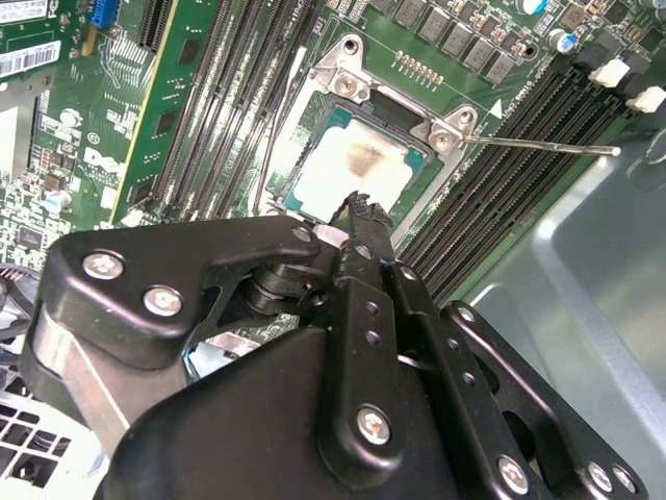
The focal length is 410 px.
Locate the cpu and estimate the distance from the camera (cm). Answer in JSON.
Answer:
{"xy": [354, 168], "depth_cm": 17.9}

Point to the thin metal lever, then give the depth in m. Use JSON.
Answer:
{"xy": [541, 146], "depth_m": 0.174}

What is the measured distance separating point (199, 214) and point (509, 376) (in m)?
0.153

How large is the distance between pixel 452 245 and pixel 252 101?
4.66 inches

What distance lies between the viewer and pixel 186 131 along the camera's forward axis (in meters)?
0.177

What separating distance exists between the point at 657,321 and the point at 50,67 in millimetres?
219

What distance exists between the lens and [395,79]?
165 millimetres

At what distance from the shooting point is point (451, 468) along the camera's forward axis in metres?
0.070

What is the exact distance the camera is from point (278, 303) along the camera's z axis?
11.0 centimetres

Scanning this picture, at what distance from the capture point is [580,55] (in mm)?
146

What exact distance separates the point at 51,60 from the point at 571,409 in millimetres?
185

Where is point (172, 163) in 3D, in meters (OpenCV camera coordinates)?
(-0.071, -0.038, 0.184)

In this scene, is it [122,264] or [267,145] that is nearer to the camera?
[122,264]

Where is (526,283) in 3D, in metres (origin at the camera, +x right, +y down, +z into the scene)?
(0.092, 0.017, 0.195)

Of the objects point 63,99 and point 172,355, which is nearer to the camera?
point 172,355

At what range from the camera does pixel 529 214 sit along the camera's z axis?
0.196 metres

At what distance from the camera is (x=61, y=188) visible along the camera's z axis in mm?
197

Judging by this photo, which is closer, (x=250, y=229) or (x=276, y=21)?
(x=250, y=229)

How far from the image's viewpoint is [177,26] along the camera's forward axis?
0.427 feet
